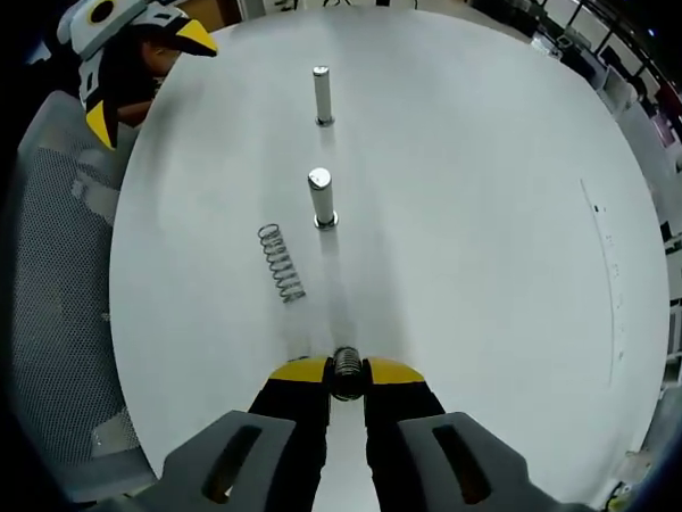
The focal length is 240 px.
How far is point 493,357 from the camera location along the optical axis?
14.6 cm

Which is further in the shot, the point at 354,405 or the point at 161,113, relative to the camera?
the point at 161,113

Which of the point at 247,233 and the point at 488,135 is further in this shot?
the point at 488,135

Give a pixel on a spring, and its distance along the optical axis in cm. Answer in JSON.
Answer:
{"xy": [348, 378], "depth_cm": 10.3}

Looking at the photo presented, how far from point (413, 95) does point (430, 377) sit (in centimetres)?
25.9

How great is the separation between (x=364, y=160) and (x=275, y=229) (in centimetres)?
8.8

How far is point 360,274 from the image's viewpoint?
0.528 ft

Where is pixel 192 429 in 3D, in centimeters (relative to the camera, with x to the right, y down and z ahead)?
(-12.2, 14.3, 13.1)

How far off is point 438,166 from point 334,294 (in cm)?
13.4

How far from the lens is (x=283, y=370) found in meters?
0.094

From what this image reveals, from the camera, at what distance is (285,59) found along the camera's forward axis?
221mm

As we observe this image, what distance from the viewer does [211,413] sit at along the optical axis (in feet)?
0.445

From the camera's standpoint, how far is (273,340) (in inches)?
5.92

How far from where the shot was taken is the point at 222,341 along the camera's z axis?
149 mm

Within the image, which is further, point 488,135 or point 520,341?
point 488,135

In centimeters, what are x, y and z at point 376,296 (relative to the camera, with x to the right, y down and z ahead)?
(2.4, 2.7, 15.8)

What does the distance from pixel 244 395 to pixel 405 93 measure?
1.003ft

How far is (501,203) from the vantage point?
0.175 m
